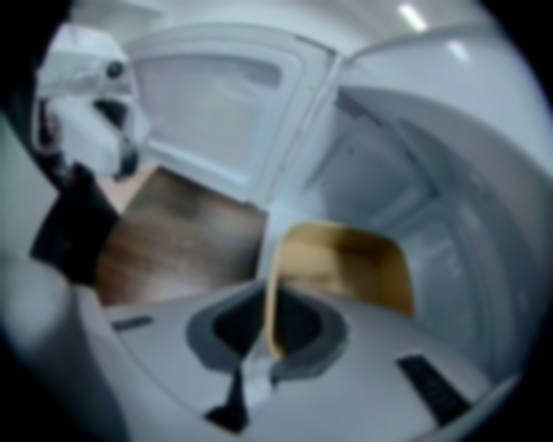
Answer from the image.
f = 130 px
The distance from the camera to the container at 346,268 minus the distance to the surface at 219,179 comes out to -2.8 inches.
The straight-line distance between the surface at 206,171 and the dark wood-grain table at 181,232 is 4.4 inches.
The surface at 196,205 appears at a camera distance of 8.3 inches.
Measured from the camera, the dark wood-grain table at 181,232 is 7.1 inches away.
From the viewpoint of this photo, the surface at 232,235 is 8.2 inches away.
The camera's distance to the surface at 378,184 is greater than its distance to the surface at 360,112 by 3.2 inches.
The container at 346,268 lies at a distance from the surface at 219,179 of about 9.2 inches.
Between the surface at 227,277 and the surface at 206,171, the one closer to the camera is the surface at 227,277.
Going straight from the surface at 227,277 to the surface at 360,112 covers 10.0 inches.
